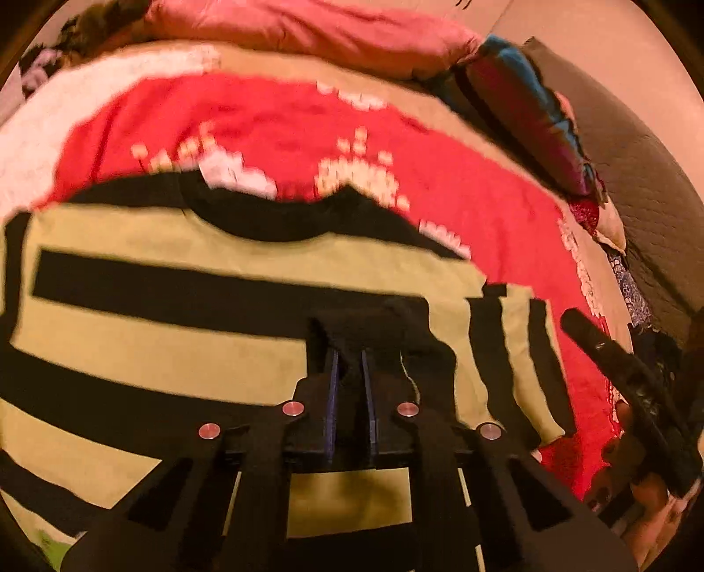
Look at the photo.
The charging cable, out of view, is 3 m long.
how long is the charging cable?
3 m
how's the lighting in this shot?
It's warm-toned indoor light, fairly dim around the gripper.
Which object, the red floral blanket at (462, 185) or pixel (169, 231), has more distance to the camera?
the red floral blanket at (462, 185)
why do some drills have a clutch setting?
It limits the torque so screws don't get overdriven or stripped.
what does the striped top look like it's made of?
soft knit fabric
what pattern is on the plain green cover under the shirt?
it's red, not plain green, with pale floral shapes
